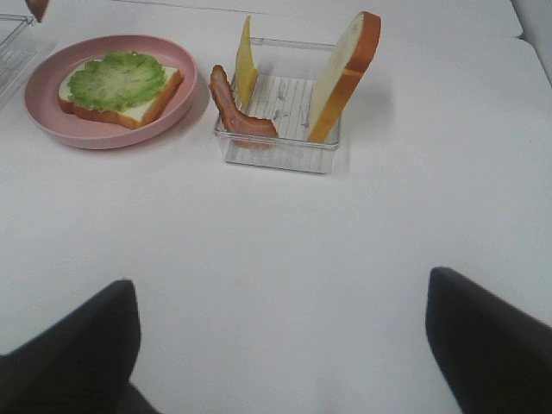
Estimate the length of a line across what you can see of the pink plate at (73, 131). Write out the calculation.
Physical size ≈ 19.7 cm
Edge pixels: (25, 104), (197, 79)
Apparent size = √((197 − 25)² + (104 − 79)²) = 174 px
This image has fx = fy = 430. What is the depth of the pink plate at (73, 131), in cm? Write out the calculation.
Depth = focal length × physical size / apparent size = 430 × 19.7 / 174 = 48.7 cm
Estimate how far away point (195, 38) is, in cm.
64.6
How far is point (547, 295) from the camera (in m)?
0.383
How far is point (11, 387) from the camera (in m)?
0.070
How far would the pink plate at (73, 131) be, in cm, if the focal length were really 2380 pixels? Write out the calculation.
Depth = focal length × physical size / apparent size = 2380 × 19.7 / 174 = 269.5 cm
